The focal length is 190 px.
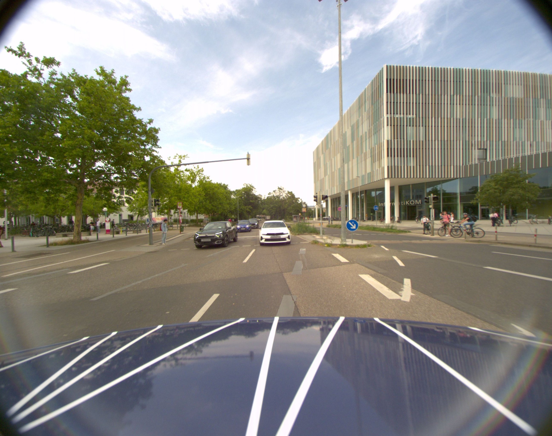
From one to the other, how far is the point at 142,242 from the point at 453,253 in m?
19.2

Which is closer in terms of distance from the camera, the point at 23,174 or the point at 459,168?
the point at 23,174

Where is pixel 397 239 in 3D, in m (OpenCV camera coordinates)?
(8.59, 1.37, 13.81)

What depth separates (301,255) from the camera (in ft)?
26.9

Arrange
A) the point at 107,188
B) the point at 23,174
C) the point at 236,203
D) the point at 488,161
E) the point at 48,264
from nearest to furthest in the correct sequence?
1. the point at 48,264
2. the point at 23,174
3. the point at 107,188
4. the point at 488,161
5. the point at 236,203

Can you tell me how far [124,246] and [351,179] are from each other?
4553 cm

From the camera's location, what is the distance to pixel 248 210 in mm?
76490

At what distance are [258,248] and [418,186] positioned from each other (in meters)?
51.0

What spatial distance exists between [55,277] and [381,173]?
4070 centimetres

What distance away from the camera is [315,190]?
249 feet

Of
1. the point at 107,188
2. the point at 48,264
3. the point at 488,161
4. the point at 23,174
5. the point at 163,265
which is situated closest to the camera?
the point at 163,265

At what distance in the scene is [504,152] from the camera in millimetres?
36307

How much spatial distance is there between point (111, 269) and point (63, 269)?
2.21 metres

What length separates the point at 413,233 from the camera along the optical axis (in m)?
17.5

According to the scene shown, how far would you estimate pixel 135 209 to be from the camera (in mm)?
40009

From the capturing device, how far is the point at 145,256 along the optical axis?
10279 millimetres

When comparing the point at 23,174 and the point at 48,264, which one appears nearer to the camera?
the point at 48,264

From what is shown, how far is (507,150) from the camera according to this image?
119 ft

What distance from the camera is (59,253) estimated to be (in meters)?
10.6

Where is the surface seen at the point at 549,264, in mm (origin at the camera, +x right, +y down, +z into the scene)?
(8871, 1447, 6318)

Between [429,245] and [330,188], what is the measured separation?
51.8m

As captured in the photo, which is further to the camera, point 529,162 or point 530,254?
point 529,162

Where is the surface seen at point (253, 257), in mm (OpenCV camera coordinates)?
(-1042, 1616, 8448)
